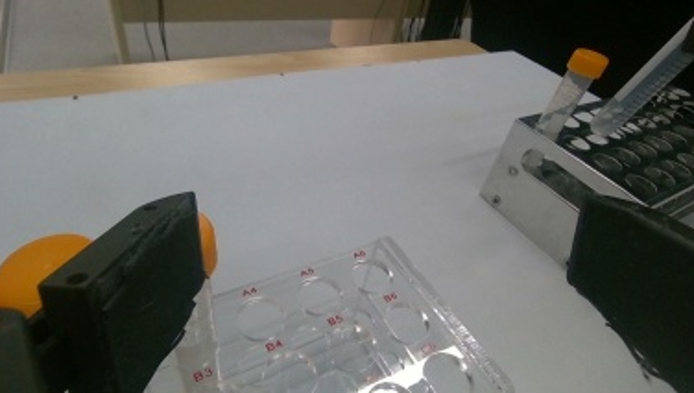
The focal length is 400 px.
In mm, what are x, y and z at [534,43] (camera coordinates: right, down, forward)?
(589, -481, 1267)

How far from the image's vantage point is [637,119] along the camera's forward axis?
322 millimetres

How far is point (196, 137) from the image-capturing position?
0.336 metres

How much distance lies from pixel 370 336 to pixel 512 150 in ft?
0.688

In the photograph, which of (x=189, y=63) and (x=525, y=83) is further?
(x=525, y=83)

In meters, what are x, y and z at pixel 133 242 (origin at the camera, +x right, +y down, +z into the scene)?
(-0.037, 0.008, 0.068)

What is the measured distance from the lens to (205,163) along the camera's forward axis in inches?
12.33

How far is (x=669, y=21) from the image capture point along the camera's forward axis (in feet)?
2.986

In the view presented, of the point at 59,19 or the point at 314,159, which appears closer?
the point at 314,159

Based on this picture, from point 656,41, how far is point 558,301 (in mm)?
999

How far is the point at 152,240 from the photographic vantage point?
7.1cm

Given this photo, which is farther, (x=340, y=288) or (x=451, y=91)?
(x=451, y=91)

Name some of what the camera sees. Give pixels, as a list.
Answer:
- clear acrylic rack (349,342)

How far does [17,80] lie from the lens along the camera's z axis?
392mm

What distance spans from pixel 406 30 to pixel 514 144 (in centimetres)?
168.6

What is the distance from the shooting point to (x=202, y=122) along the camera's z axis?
0.354m

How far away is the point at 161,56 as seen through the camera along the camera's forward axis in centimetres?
146.6

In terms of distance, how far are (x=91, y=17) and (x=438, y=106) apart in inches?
98.24
